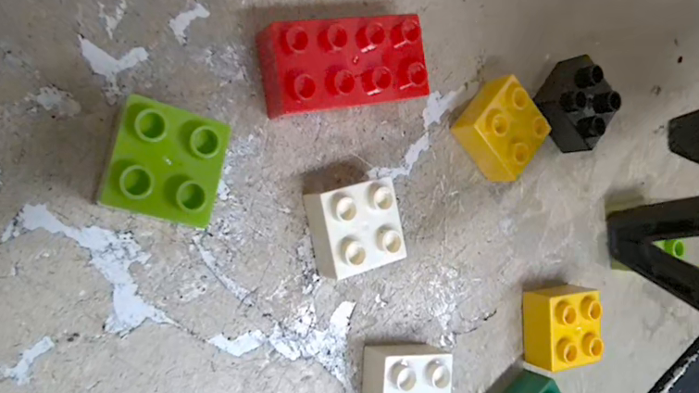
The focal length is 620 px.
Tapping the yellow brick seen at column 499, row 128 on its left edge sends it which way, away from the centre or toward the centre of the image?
Away from the centre

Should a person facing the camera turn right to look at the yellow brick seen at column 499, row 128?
No

